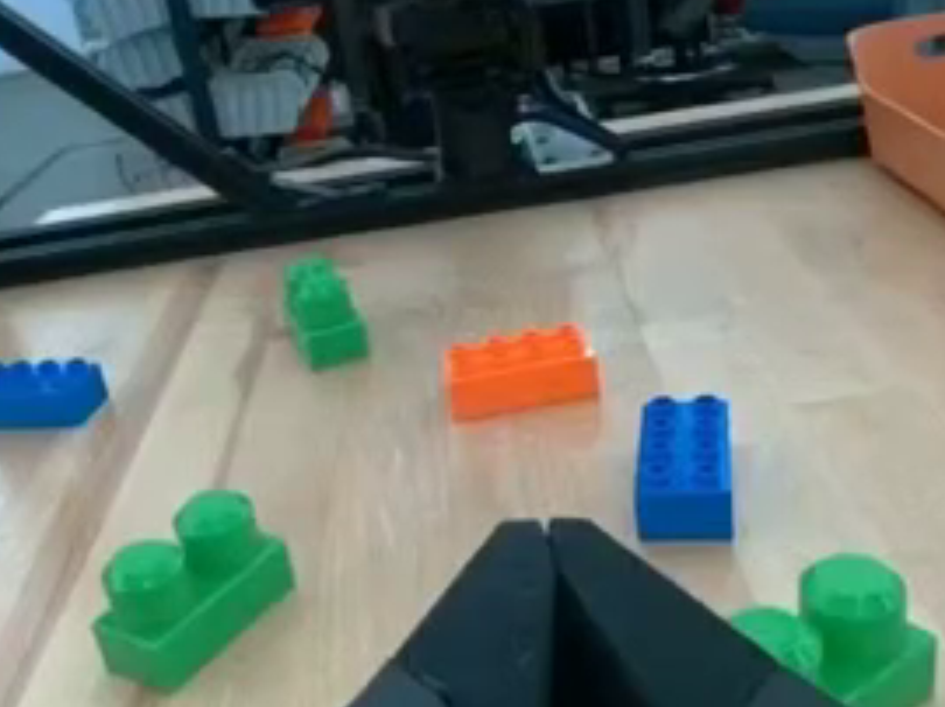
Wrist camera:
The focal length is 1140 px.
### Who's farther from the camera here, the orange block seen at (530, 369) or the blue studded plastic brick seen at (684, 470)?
The orange block, it's more distant.

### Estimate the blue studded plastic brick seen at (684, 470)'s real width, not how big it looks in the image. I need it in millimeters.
Around 30 millimeters, I'd say.

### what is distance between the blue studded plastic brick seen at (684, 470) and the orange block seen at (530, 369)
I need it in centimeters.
I get 10.8 centimeters.

